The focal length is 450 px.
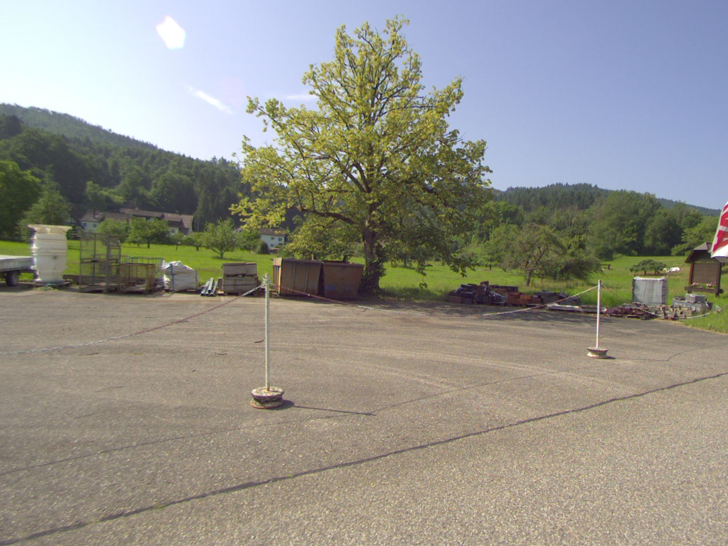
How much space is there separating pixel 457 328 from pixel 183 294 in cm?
951

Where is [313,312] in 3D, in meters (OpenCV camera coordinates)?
(-1.36, 1.03, 12.27)

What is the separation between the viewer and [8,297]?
12364 millimetres

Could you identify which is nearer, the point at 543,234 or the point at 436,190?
the point at 436,190

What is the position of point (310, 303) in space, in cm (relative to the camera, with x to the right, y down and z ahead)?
(-169, 93, 1437)

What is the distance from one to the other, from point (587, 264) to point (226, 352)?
73285 mm

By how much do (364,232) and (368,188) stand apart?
70.4 inches

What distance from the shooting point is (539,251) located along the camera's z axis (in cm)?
4607

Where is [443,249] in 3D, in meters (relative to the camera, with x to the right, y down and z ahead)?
(3.35, -0.94, 18.64)

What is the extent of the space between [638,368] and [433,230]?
40.2 ft

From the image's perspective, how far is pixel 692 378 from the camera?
6360 mm

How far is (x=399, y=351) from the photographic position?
771 centimetres

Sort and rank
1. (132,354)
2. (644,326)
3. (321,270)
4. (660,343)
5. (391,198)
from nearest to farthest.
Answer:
(132,354) → (660,343) → (644,326) → (321,270) → (391,198)

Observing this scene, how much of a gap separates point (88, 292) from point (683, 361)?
51.0ft

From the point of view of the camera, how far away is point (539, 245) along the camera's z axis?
46.7 meters

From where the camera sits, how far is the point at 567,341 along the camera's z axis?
9175mm

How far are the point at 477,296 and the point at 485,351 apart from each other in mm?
9861

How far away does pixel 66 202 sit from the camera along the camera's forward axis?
222 feet

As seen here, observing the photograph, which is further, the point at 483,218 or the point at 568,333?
the point at 483,218

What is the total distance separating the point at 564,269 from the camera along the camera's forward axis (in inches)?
2774

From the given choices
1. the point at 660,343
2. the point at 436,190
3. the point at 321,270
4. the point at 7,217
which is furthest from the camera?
the point at 7,217

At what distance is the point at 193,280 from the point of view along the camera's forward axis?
55.6 ft
